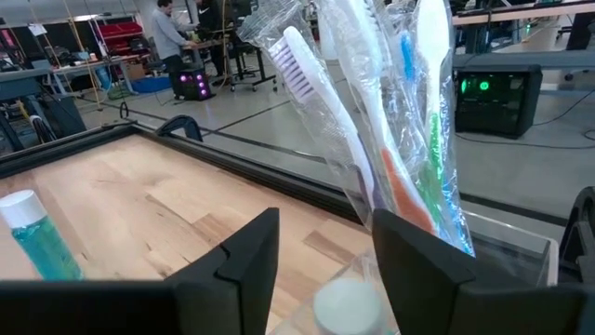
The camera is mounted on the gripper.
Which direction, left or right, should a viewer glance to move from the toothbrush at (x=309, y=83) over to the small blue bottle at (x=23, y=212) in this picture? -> Left
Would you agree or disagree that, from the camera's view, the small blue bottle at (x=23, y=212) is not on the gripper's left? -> Disagree
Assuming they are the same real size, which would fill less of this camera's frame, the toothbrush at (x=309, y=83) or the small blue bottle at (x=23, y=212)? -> The small blue bottle
